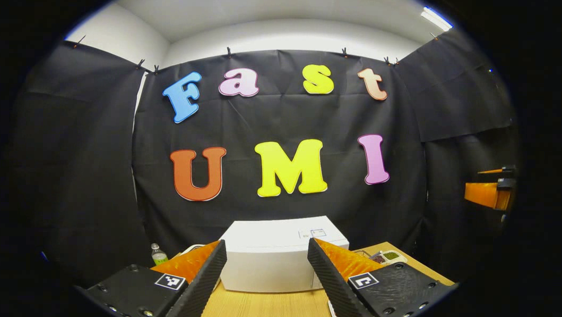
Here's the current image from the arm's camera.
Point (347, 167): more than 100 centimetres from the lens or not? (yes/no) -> no
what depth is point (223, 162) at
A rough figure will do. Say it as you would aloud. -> seventy-five centimetres
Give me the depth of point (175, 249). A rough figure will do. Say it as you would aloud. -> sixty-six centimetres
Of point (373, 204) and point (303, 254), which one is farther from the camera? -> point (373, 204)
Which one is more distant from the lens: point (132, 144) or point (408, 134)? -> point (408, 134)
